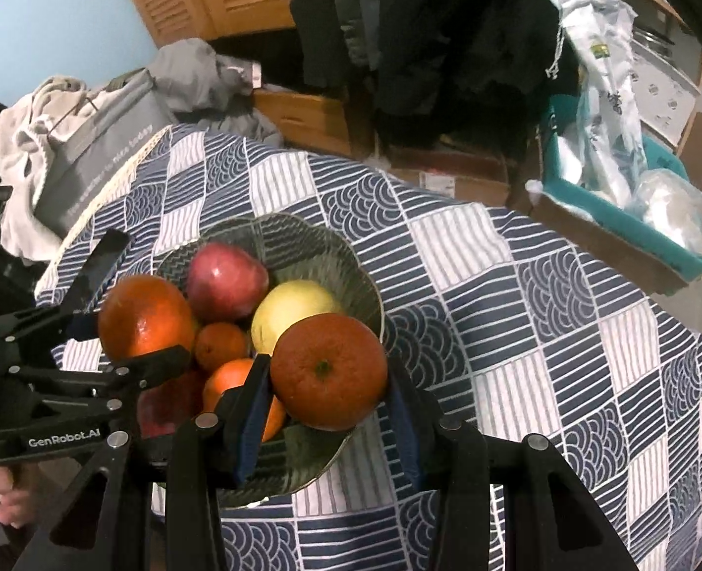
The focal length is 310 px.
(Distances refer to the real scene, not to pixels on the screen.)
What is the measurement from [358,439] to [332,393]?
119 mm

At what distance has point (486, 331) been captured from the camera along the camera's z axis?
0.705 ft

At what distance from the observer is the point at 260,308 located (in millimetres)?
207

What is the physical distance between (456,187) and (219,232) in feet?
1.586

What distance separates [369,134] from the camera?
0.782 m

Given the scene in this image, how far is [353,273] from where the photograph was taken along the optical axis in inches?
9.07

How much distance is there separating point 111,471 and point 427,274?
24.2cm

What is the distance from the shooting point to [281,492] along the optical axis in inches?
5.83

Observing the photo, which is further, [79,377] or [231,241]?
[231,241]

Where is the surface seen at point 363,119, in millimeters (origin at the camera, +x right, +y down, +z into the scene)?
(41, -439, 728)

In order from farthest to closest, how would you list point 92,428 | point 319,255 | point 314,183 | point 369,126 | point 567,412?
point 369,126, point 314,183, point 319,255, point 567,412, point 92,428

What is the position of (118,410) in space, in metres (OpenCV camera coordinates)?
(-0.092, 0.050, 0.088)

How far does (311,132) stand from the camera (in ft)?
2.582

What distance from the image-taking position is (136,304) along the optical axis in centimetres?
14.3

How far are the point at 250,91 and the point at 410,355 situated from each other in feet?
2.930

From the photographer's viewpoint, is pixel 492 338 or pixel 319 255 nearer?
pixel 492 338

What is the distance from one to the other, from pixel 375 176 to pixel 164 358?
25.3 cm

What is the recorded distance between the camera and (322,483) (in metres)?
0.180

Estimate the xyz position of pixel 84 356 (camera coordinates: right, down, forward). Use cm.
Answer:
(-32.0, 8.6, 25.7)

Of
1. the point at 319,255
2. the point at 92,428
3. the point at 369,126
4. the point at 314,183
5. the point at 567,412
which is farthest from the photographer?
the point at 369,126

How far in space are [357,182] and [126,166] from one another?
418 millimetres

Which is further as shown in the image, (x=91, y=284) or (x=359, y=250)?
(x=91, y=284)

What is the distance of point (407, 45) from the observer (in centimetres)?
34.0
